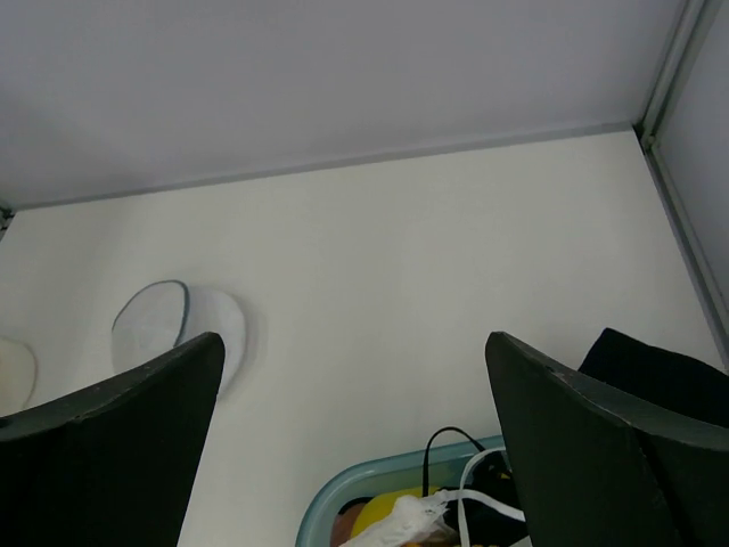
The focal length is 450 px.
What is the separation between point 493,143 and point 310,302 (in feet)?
1.226

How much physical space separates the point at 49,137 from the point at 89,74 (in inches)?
6.89

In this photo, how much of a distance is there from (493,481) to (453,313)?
236mm

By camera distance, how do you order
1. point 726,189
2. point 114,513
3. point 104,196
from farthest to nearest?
point 104,196 → point 726,189 → point 114,513

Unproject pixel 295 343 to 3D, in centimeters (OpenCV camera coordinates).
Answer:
(-8.9, 8.5, 57.5)

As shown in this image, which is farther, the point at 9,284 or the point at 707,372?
the point at 9,284

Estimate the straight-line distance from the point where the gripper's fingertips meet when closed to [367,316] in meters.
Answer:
0.425

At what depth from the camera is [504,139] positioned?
686 mm

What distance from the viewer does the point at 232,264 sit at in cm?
66.8

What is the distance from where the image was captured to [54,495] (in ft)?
0.220

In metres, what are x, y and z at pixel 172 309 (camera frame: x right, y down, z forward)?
(-0.248, 0.041, 0.576)

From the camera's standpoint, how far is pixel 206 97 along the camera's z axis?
656mm

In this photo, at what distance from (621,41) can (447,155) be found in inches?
10.30

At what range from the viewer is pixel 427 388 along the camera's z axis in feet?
1.668

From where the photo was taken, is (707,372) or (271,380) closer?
(707,372)

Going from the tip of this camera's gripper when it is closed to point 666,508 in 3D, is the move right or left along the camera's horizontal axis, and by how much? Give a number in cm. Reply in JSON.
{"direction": "right", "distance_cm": 4.7}

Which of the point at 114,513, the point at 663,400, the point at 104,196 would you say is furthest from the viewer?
the point at 104,196

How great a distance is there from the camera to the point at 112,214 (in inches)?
31.27

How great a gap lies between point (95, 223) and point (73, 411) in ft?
2.756

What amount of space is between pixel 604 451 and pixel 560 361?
1.488 feet

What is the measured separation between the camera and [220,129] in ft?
2.320

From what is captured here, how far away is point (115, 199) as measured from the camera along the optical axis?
2.675 feet

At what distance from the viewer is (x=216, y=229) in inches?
28.17

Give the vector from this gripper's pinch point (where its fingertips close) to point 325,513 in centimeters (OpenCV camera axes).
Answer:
(-3.1, 19.1, 24.8)

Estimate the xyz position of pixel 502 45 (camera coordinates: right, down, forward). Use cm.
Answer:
(17.9, -30.0, 57.2)

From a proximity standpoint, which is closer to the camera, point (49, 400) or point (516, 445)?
point (516, 445)

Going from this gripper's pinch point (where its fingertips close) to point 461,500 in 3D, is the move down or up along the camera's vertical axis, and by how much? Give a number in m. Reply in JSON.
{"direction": "down", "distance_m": 0.151}
